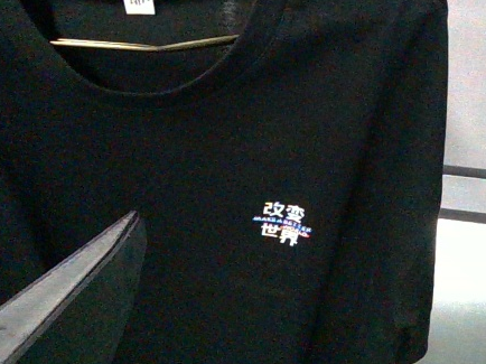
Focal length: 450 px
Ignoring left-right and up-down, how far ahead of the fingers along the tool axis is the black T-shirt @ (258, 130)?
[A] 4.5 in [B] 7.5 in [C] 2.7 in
B
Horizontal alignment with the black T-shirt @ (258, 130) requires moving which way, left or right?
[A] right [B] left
B
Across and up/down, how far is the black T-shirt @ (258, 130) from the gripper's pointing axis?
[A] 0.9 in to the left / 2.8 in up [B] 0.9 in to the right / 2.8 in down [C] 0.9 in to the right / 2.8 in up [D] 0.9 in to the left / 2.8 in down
D
